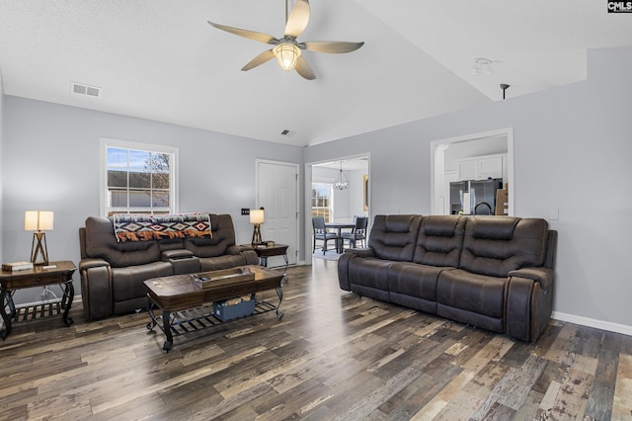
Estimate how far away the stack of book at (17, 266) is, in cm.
311.9
